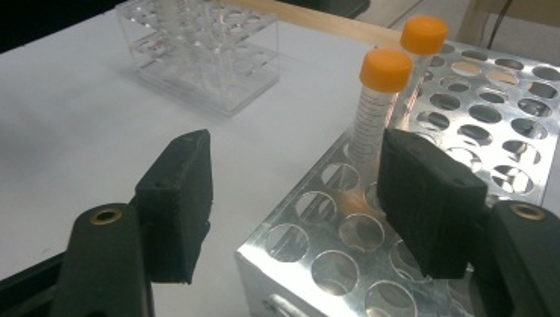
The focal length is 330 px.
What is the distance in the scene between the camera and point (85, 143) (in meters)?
0.30

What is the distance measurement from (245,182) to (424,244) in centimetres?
19.1

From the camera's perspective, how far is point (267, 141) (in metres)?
0.30

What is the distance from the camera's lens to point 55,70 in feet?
1.29

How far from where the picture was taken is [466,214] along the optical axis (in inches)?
2.98

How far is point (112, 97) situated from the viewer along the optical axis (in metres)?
0.35

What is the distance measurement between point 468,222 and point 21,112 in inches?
16.05

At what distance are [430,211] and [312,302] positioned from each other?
6.8 cm

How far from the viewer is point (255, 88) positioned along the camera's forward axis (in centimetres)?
34.1

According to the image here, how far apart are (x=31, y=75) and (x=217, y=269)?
0.35 metres

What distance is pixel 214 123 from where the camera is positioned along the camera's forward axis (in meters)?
0.32

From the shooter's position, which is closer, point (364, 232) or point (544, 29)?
point (364, 232)

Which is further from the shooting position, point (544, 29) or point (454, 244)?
point (544, 29)

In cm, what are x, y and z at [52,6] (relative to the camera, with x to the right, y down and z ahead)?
(-46.8, -31.1, 65.9)

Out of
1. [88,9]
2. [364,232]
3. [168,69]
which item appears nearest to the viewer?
[364,232]

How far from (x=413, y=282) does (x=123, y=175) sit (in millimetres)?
234

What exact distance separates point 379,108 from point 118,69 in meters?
0.35

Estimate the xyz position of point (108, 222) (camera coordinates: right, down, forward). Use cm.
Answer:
(-3.6, 1.3, 6.8)

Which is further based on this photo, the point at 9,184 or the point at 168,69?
the point at 168,69

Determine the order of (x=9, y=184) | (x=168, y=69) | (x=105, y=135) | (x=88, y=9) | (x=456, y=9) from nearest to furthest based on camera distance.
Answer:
(x=9, y=184), (x=105, y=135), (x=168, y=69), (x=88, y=9), (x=456, y=9)

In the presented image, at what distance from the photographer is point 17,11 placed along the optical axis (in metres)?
0.61

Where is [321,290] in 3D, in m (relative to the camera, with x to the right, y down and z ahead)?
(0.016, 0.052, 0.130)

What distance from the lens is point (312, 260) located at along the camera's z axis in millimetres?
139
